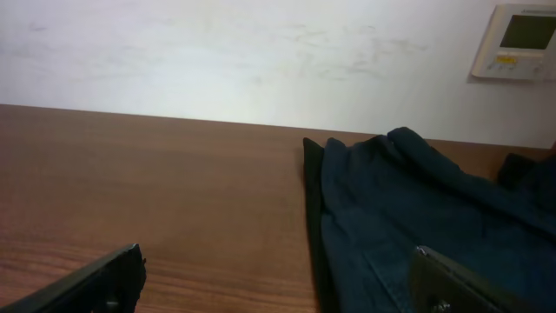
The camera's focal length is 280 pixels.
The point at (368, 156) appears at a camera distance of 492 mm.
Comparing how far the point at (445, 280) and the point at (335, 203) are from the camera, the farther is the point at (335, 203).
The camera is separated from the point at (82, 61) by 592 mm.
